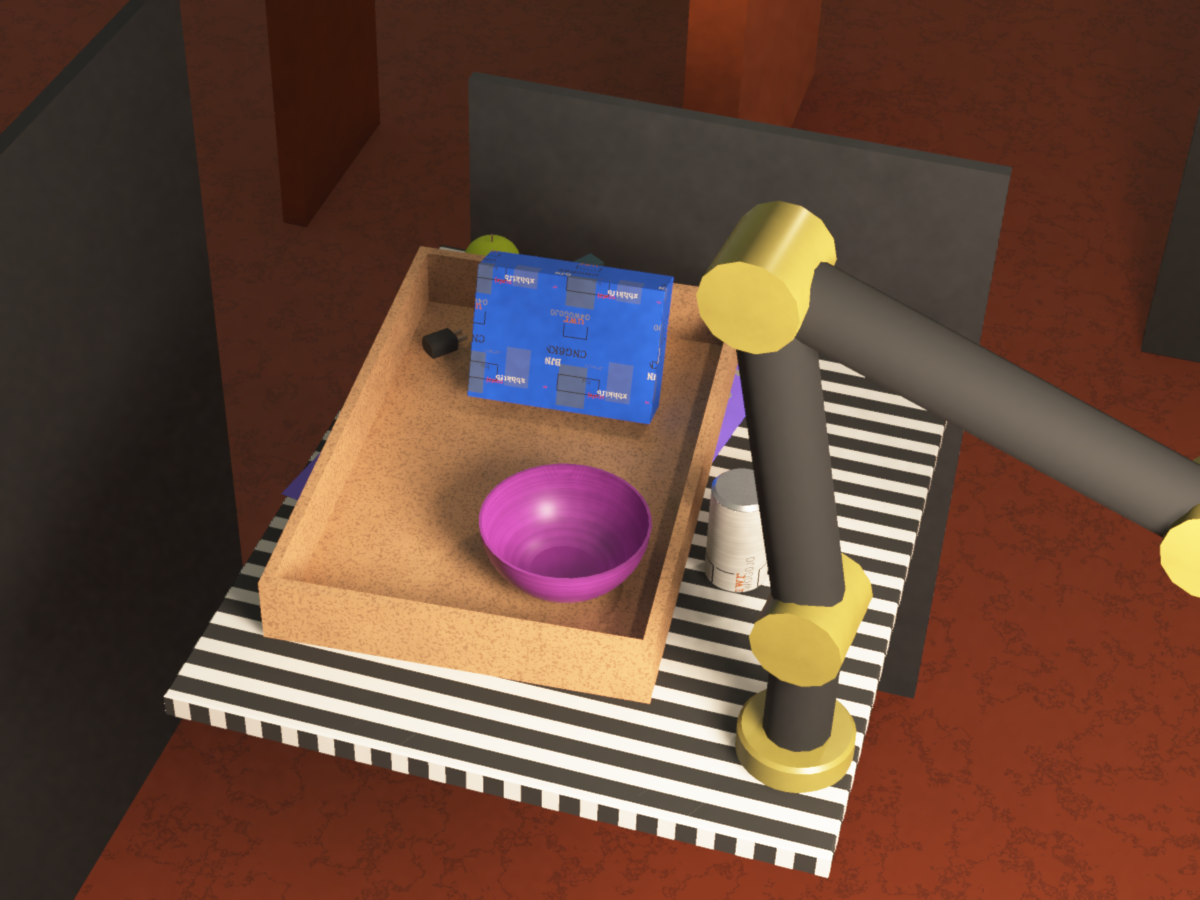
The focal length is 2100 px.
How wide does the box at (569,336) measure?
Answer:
0.22 m
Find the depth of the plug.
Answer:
2.48 m
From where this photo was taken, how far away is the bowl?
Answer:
2.25 m
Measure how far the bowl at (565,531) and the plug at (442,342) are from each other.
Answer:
0.35 m
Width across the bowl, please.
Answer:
0.18 m
